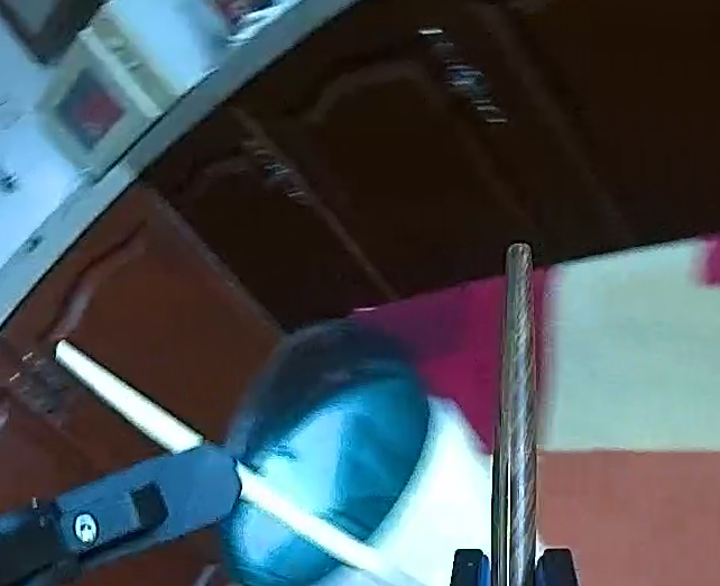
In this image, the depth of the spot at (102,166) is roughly 1.70 m.
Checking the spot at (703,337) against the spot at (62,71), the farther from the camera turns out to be the spot at (62,71).
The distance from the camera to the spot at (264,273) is 1.36 m.
